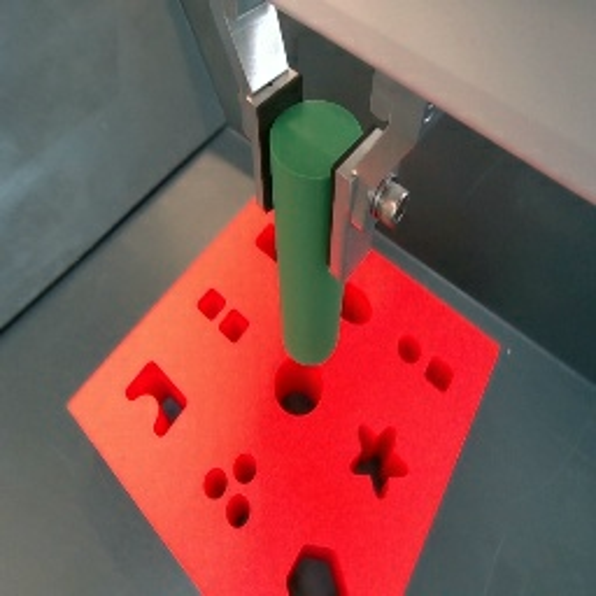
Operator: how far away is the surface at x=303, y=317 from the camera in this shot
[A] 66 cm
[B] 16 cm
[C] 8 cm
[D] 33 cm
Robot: B
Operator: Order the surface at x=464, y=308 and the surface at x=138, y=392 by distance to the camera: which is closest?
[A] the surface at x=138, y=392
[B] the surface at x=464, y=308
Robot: A
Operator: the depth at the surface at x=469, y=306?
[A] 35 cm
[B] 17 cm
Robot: A
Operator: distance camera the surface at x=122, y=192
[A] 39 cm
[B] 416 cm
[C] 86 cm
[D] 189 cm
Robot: A
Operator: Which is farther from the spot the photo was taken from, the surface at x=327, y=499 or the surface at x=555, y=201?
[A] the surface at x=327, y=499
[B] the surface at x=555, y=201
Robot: B
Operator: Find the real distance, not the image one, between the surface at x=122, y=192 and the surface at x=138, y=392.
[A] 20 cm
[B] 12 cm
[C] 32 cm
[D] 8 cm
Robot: A
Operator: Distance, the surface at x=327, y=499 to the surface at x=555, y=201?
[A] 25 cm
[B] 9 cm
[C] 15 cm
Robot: A
